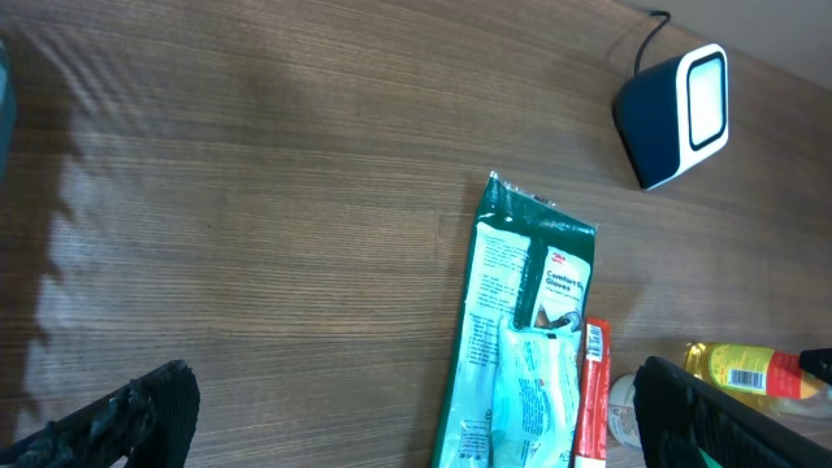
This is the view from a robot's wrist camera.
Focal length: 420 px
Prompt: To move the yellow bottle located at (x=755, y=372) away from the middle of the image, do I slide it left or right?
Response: right

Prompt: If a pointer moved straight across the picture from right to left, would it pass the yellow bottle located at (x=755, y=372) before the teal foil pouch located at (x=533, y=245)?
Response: yes

